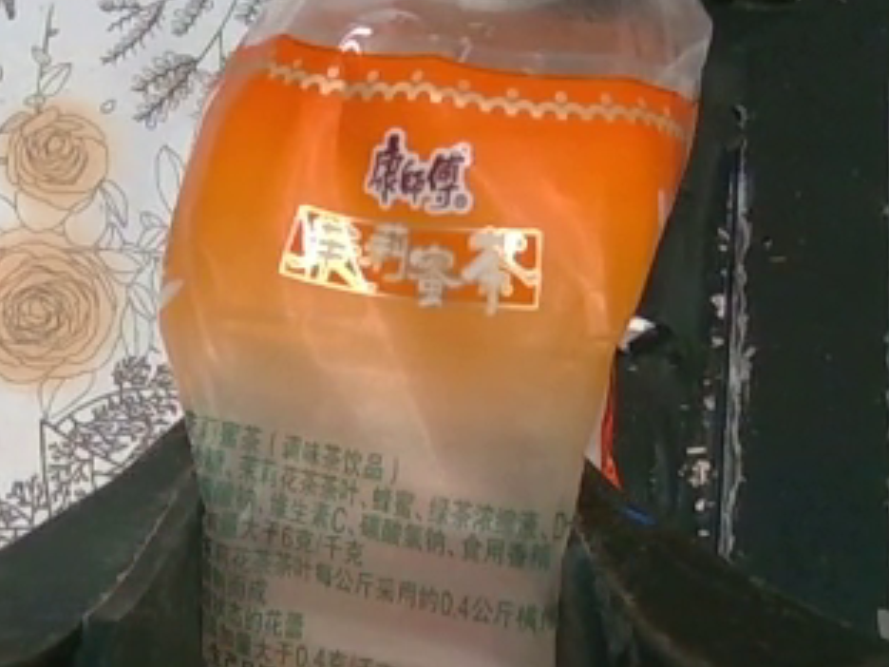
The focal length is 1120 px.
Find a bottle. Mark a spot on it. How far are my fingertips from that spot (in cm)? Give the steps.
Where the fingertips would meet: at (374, 419), depth ≈ 14.9 cm
Bottle: at (428, 186), depth ≈ 9.8 cm
Ahead = object depth - fingertip depth = 9.8 - 14.9 = -5.1 cm
Right of the fingertips ≈ 0.5 cm
Down from the fingertips ≈ -2.6 cm
Straight-line distance = √(ahead² + right² + down²) = √((-5.1)² + 0.5² + (-2.6)²) = 5.7 cm
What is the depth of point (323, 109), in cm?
10.3
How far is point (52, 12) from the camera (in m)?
0.306
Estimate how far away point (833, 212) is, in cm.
35.8
